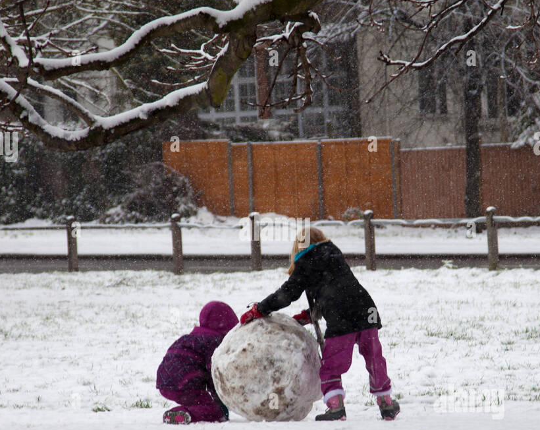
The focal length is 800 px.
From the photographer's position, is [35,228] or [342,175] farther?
[342,175]

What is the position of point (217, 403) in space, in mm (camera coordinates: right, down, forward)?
(-372, 1333, 5606)

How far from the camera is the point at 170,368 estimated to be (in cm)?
543

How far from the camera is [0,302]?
12614 mm

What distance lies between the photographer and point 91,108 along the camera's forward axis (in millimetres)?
23956

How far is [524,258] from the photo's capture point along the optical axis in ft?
51.7

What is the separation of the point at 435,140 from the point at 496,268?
502 inches

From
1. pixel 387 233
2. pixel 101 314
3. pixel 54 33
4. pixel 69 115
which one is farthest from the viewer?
pixel 69 115

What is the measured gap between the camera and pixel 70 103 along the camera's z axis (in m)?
8.71

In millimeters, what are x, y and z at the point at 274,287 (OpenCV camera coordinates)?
(80, 1175, 12852)

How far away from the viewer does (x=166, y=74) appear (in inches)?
872

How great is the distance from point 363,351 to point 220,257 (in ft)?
41.7

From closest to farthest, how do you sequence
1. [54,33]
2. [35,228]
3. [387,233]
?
[54,33] → [35,228] → [387,233]

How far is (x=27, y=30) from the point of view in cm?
459

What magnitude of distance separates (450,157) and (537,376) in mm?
15939

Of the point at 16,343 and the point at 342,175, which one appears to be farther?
the point at 342,175

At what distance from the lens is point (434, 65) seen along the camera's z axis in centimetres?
2059

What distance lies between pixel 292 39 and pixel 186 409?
298 centimetres

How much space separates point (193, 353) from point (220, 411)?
47 centimetres

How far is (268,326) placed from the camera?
5.21 meters

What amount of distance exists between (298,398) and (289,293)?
0.70m

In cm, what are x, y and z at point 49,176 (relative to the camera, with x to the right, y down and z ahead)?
(-710, -123, 2586)

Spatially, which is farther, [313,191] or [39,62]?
[313,191]
